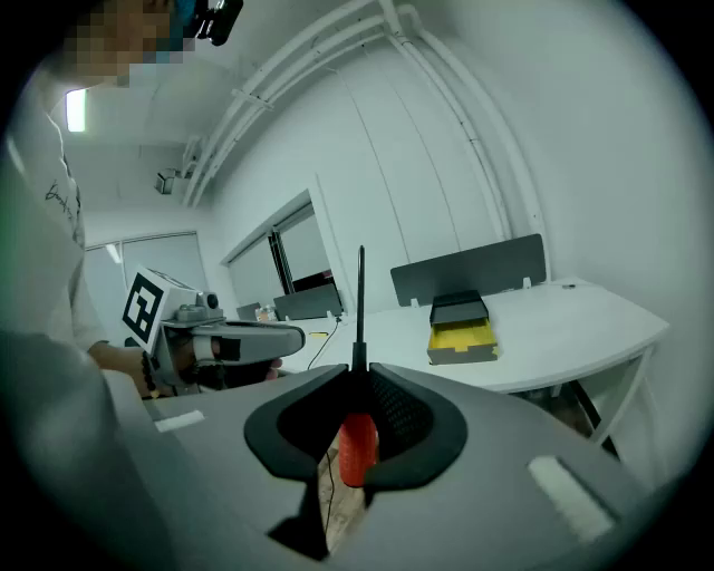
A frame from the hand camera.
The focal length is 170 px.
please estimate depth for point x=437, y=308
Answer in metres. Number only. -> 0.672
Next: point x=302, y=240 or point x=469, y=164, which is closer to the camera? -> point x=469, y=164
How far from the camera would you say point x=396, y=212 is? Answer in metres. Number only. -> 0.978
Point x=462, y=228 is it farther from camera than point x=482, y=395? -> Yes
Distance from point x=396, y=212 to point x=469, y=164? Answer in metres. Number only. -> 0.510
